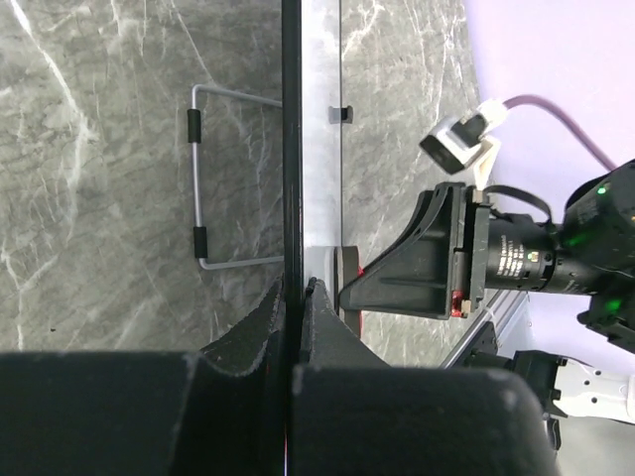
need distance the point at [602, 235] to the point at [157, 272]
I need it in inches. Best guess: 12.4 inches.
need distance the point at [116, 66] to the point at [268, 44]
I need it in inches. Best guess: 5.9 inches.
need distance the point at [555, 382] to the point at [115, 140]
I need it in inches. Best guess: 23.2 inches.
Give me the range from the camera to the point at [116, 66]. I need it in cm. The point at [116, 66] sits about 28.0 centimetres away.
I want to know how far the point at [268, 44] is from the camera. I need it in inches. Somewhere near 14.6 inches.
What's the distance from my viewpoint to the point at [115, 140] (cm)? That's 28.1 centimetres.
